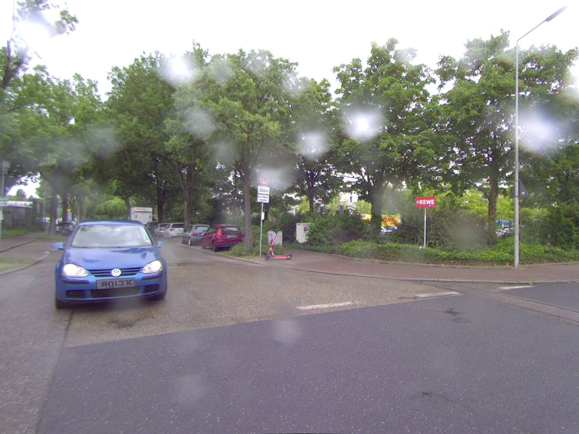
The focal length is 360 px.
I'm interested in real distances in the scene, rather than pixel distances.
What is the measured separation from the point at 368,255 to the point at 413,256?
5.72 feet

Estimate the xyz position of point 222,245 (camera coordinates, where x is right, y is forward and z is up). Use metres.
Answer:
(-3.81, 20.42, -1.57)

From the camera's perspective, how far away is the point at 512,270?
38.2ft

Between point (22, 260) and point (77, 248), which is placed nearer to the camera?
point (77, 248)

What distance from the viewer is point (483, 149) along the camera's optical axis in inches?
679

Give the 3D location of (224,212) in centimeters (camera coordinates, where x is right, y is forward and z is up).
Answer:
(-720, 4022, 53)

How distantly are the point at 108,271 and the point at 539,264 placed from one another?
14.4 m

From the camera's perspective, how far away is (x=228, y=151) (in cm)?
1420

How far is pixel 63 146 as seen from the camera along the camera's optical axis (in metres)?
25.4

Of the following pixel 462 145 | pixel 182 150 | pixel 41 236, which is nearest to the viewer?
pixel 182 150

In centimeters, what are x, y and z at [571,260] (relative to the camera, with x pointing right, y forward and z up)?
(1221, 1486, -181)

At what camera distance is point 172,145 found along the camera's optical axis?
14809mm

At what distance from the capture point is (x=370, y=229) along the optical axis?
1756cm

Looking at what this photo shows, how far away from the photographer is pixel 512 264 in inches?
508

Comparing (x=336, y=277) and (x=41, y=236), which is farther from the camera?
(x=41, y=236)

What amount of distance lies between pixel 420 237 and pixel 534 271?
4310mm

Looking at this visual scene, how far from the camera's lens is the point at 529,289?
8.07 metres

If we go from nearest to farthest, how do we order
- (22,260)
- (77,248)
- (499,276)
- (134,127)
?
(77,248) → (499,276) → (22,260) → (134,127)

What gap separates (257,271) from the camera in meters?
10.1

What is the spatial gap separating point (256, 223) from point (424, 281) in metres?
18.9

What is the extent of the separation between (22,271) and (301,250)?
1025 cm

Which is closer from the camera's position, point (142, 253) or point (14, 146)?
point (142, 253)

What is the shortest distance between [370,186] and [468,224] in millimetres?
4619
